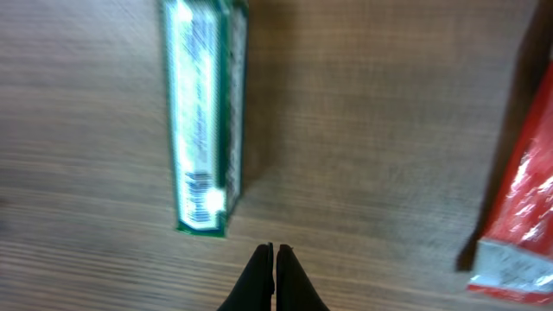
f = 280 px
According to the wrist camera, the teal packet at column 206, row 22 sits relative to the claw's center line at 0.072 metres up.
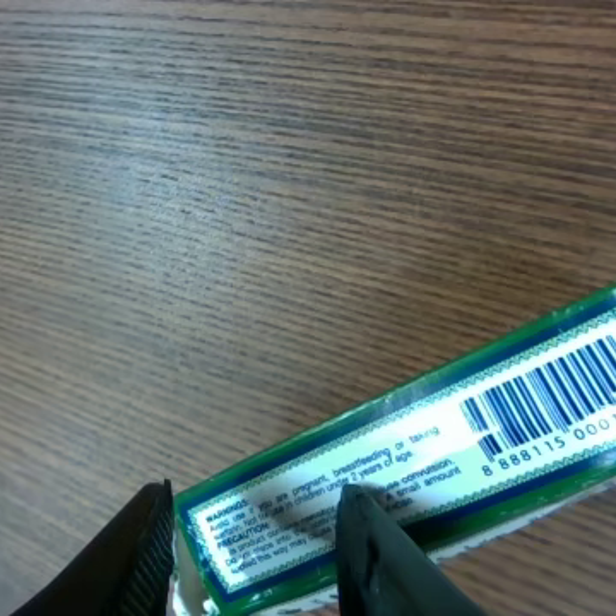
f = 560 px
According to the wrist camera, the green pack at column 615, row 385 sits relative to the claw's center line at 0.029 metres up.
